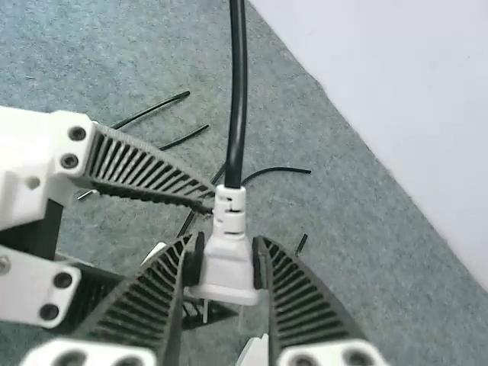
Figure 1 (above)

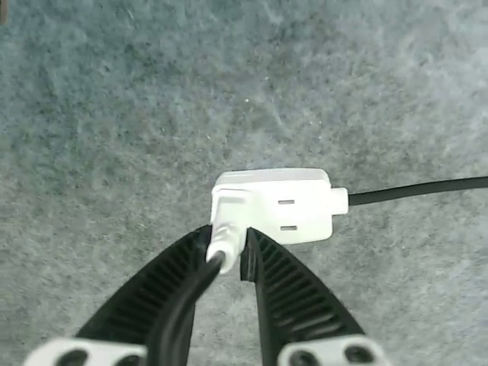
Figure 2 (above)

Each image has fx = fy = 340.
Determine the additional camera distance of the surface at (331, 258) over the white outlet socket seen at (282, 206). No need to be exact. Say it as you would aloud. thirty-one millimetres
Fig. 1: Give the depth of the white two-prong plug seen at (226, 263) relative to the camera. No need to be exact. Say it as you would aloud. one hundred ten millimetres
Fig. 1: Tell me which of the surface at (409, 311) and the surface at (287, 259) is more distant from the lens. the surface at (409, 311)
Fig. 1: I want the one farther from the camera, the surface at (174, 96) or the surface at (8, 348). the surface at (174, 96)
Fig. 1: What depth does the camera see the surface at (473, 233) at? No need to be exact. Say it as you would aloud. four hundred sixty-three millimetres
